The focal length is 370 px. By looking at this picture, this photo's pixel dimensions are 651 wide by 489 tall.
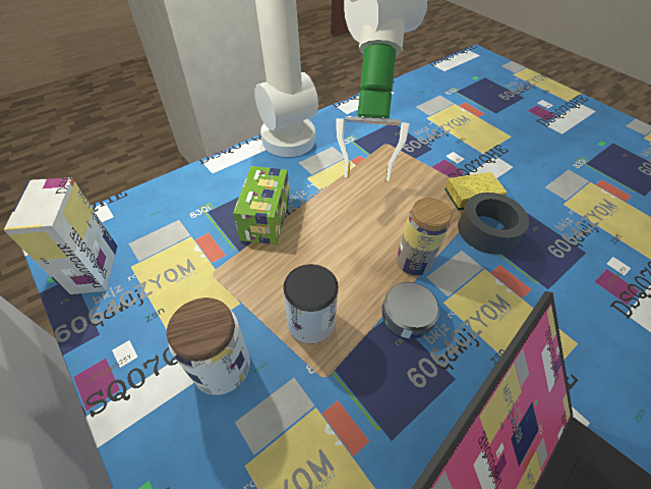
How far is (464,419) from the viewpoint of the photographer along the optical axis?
326 mm

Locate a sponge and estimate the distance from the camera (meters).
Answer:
(472,187), 0.737 meters

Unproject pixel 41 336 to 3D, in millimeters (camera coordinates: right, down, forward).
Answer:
(-624, 202, 816)

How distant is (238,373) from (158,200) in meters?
0.42

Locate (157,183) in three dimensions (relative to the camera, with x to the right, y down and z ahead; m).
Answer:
(-0.346, -0.124, 0.764)

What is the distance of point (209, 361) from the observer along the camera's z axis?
42.3 centimetres

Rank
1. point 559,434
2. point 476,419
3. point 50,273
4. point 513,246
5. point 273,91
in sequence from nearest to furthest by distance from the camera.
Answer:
1. point 476,419
2. point 559,434
3. point 50,273
4. point 513,246
5. point 273,91

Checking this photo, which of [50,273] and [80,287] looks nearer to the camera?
[50,273]

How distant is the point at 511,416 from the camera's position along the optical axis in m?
0.38

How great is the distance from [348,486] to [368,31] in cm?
65.1

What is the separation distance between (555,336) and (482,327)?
0.535 ft

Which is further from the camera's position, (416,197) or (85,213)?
(416,197)

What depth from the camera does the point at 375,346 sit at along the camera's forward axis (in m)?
0.56

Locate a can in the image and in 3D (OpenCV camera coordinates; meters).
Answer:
(410, 310), at (0.128, 0.099, 0.561)

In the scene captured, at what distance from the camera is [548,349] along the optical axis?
1.372ft

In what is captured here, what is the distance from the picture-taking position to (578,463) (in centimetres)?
46.3

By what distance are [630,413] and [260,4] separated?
839mm

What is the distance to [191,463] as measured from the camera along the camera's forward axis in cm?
46.2

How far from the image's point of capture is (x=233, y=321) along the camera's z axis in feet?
1.44
